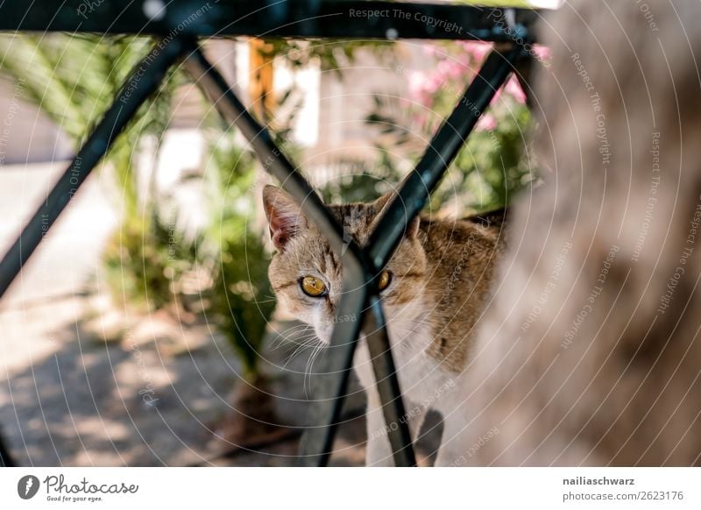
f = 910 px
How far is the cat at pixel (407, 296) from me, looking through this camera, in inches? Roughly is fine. It's 26 inches away.
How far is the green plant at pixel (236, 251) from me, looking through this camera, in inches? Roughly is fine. It's 34 inches away.
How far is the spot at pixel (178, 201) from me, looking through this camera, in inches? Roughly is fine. It's 34 inches away.
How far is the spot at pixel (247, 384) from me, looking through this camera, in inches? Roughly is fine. It's 33 inches away.
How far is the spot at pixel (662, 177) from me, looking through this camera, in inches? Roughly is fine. It's 24 inches away.
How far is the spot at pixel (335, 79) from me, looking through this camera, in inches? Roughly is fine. It's 29 inches away.
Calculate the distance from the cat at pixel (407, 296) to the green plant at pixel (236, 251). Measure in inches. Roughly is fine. About 10 inches, straight-line.
